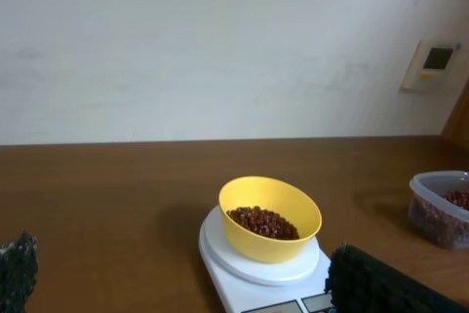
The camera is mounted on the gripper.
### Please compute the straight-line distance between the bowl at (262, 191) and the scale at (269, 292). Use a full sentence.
The bowl at (262, 191) and the scale at (269, 292) sit about 5.2in from each other.

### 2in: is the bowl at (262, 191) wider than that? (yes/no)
yes

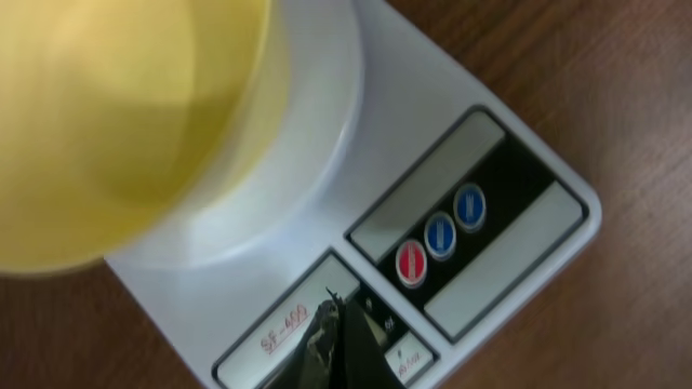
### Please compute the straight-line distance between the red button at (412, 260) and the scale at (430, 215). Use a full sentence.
The red button at (412, 260) and the scale at (430, 215) sit about 0.7in from each other.

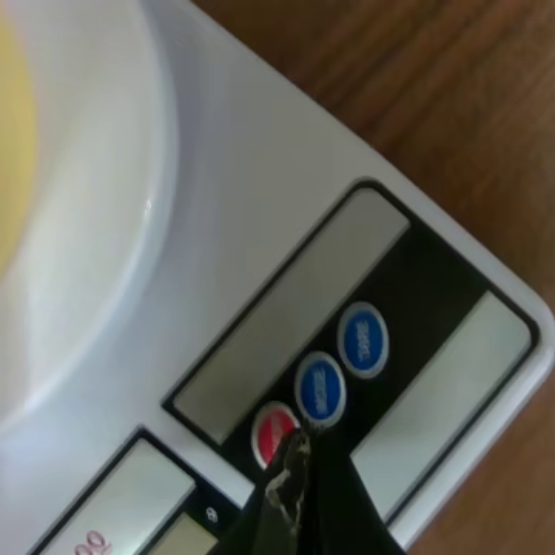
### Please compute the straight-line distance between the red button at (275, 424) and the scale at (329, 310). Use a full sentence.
The red button at (275, 424) and the scale at (329, 310) sit about 1.1in from each other.

